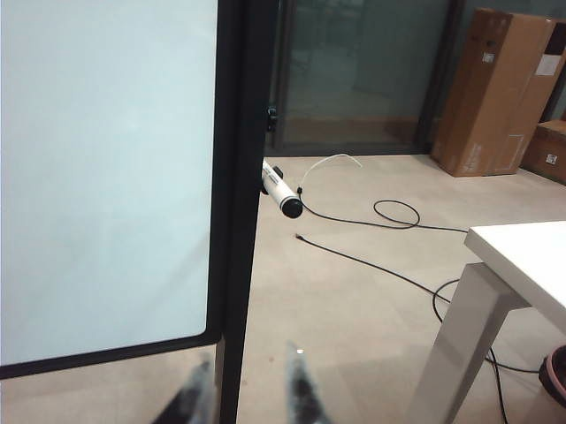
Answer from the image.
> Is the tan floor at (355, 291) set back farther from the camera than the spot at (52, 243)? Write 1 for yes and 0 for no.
1
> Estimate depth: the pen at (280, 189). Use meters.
0.291
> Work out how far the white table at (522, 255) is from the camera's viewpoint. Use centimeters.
43.7
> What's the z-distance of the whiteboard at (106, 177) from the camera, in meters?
0.284
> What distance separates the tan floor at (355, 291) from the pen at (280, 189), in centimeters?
127.7
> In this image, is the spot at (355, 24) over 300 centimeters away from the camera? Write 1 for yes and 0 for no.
0
